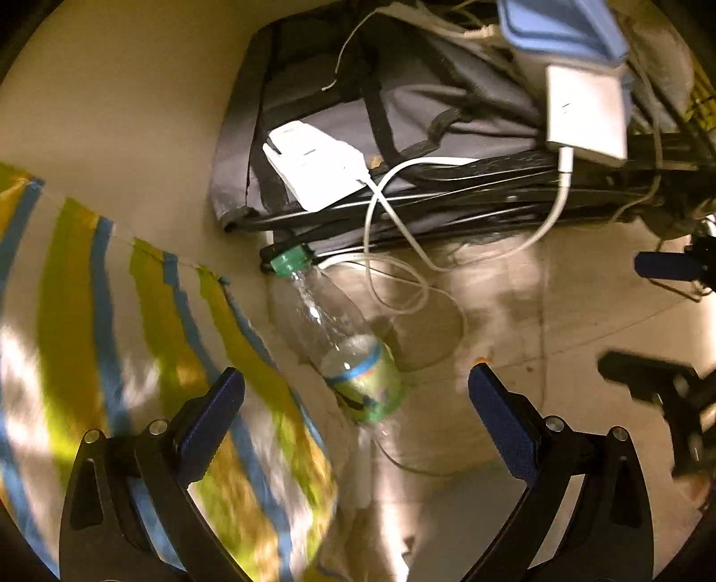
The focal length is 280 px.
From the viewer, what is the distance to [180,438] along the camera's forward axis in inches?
2.35

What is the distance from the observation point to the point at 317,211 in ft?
0.58

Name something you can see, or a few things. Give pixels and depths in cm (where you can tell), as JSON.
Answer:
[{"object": "striped cloth", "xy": [148, 340]}, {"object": "plastic bottle", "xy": [340, 345]}, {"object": "grey bag", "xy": [358, 117], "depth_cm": 20.7}]

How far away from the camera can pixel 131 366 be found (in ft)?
0.29

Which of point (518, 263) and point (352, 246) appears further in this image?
point (518, 263)

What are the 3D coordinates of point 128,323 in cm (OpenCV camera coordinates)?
(-11.1, 1.6, 10.0)

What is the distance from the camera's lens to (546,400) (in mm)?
242

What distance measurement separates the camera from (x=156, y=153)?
0.16 m

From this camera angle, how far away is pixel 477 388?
98 millimetres

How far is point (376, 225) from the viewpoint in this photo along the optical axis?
0.20 metres

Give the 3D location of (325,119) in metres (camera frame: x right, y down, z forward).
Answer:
(-0.028, -0.160, 0.219)

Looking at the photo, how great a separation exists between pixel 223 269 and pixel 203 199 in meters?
0.07

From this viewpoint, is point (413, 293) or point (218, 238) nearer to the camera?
point (218, 238)

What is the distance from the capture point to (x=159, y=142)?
166 millimetres

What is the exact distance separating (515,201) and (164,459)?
228 millimetres

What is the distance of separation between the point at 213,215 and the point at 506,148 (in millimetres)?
253

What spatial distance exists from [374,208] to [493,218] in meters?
0.09

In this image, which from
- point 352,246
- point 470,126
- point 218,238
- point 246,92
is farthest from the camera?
point 246,92
